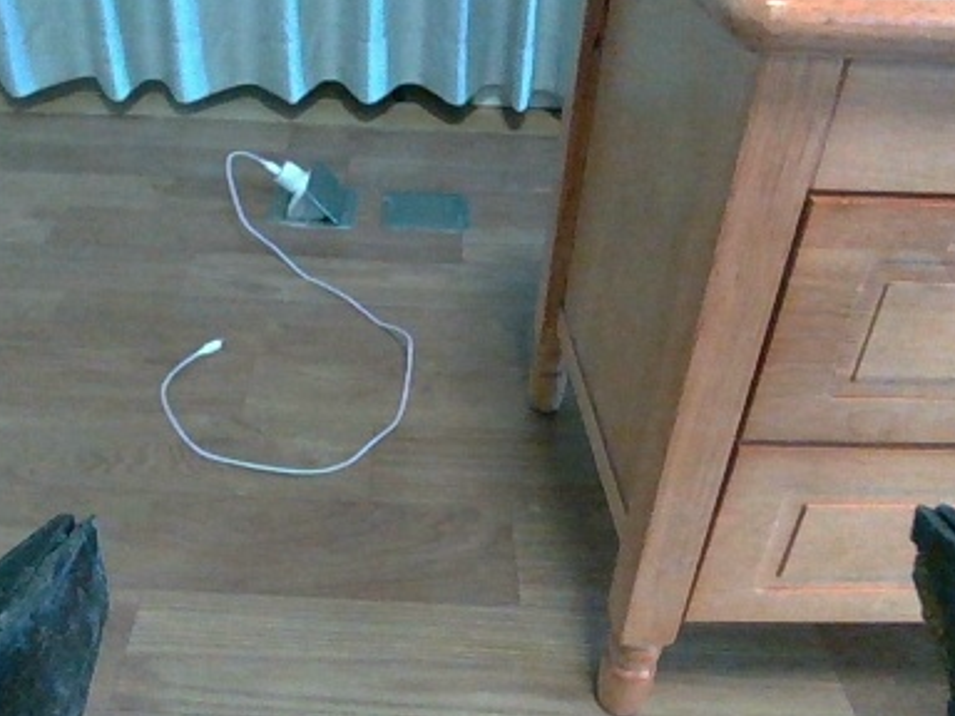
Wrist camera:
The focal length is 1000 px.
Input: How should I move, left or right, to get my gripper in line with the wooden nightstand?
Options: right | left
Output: right
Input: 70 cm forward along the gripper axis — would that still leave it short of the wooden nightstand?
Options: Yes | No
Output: No
